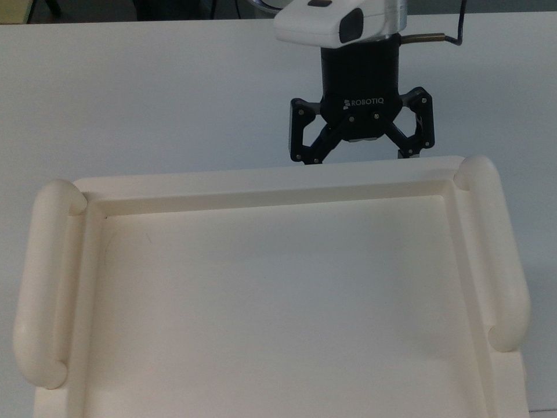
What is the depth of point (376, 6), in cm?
43.0
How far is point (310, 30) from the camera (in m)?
0.41
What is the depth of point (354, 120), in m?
0.51
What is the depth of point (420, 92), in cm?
51.8
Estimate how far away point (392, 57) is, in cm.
47.4
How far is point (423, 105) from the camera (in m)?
0.52
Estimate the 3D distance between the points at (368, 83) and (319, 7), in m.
0.09
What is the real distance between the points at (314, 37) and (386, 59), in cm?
8.4
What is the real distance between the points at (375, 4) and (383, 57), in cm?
5.1
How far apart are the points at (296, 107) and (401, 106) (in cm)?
10.5
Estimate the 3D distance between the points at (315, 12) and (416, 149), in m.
0.20
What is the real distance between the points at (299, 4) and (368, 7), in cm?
5.7
